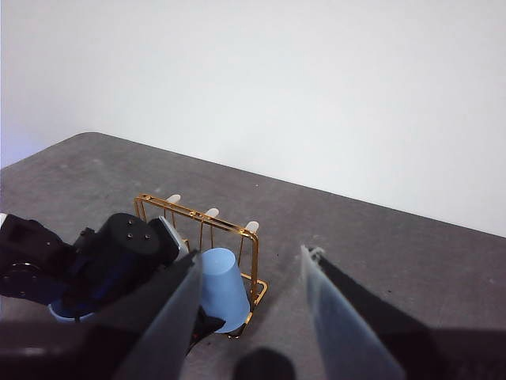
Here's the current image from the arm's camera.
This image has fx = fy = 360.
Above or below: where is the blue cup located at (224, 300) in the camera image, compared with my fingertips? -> In the camera image, the blue cup located at (224, 300) is below the fingertips.
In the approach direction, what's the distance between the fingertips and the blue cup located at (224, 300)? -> 30.3 centimetres from the fingertips.
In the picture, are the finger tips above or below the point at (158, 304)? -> In the picture, the finger tips are above the point at (158, 304).
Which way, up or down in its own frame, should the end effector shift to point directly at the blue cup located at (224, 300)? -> The gripper should go down.
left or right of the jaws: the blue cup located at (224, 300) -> Looks like left.
